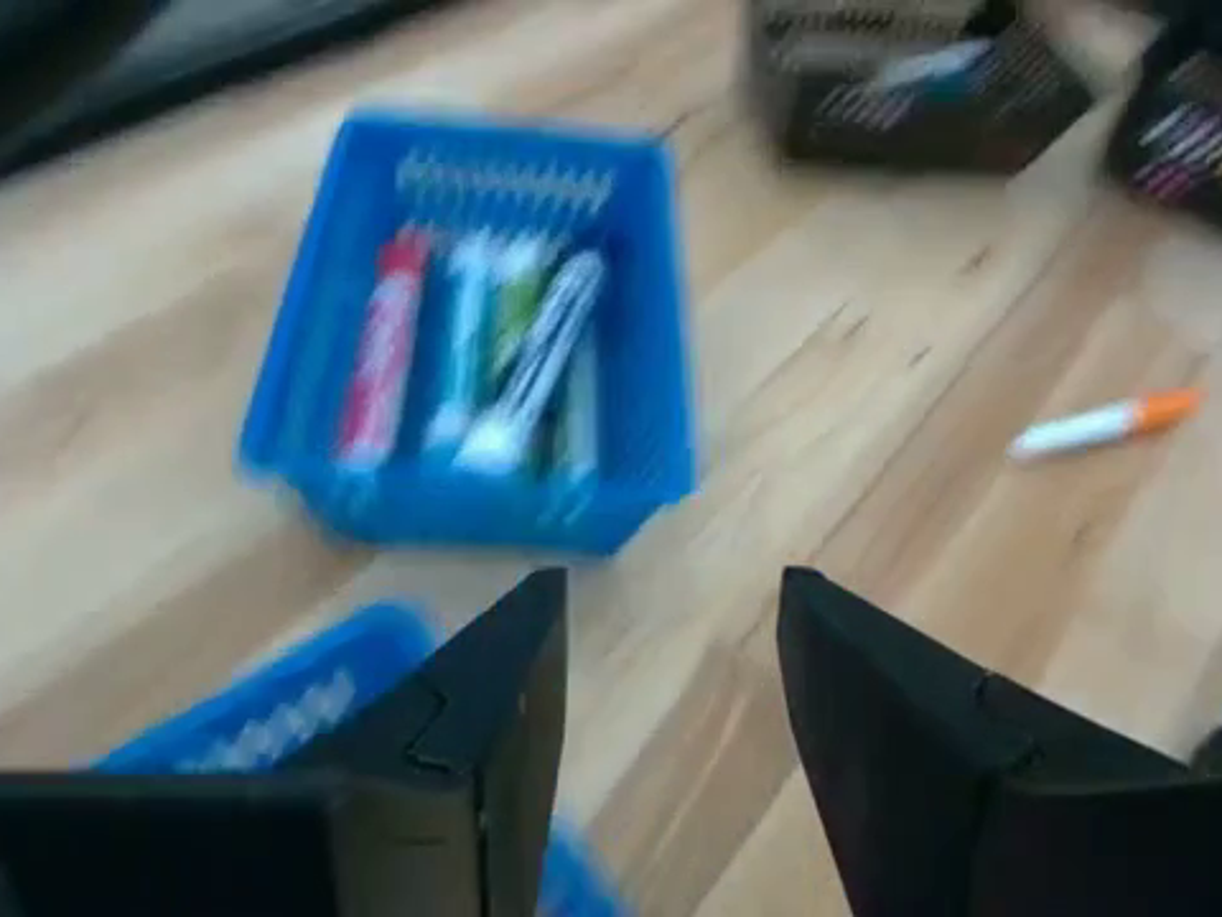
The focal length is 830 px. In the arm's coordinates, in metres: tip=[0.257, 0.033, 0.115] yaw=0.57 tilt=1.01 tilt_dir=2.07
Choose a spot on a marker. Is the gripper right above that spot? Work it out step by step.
Marker: at (1144, 416)
Where the gripper would land: (587, 847)
Error right in the picture ~ 0.212 m
Error up in the picture ~ 0.155 m
Picture right, in the arm's axes = (cos(yaw), sin(yaw)) = (cos(0.57), sin(0.57)) = (0.842, 0.540)
Picture up, in the arm's axes = (-sin(yaw), cos(yaw)) = (-0.540, 0.842)
Move = error right * picture right + error up * picture up = 0.212 * (0.842, 0.540) + 0.155 * (-0.540, 0.842) = (0.095, 0.245) m
Goal = tip + move = (0.257, 0.033) + (0.095, 0.245) = (0.352, 0.278) m
Length of the move = sqrt(0.095**2 + 0.245**2) = 0.263 m
Lined up (within 0.02 m)? 0.263 >= 0.02, so no
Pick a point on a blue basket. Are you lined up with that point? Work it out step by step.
Blue basket: at (436, 174)
Where the gripper would land: (587, 847)
Error right in the picture ~ -0.062 m
Error up in the picture ~ 0.213 m
Picture right, in the arm's axes = (cos(yaw), sin(yaw)) = (cos(0.57), sin(0.57)) = (0.842, 0.540)
Picture up, in the arm's axes = (-sin(yaw), cos(yaw)) = (-0.540, 0.842)
Move = error right * picture right + error up * picture up = -0.062 * (0.842, 0.540) + 0.213 * (-0.540, 0.842) = (-0.167, 0.146) m
Goal = tip + move = (0.257, 0.033) + (-0.167, 0.146) = (0.090, 0.179) m
Length of the move = sqrt((-0.167)**2 + 0.146**2) = 0.222 m
Lined up (within 0.02 m)? 0.222 >= 0.02, so no
